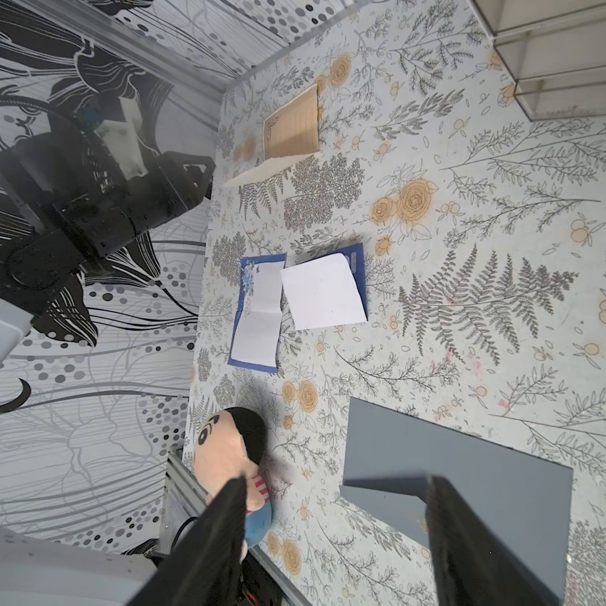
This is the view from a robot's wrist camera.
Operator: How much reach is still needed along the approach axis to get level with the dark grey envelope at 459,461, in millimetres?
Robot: 155 mm
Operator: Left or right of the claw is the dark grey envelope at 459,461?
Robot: right
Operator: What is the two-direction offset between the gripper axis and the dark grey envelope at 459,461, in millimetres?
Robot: right: 111 mm, then down: 171 mm
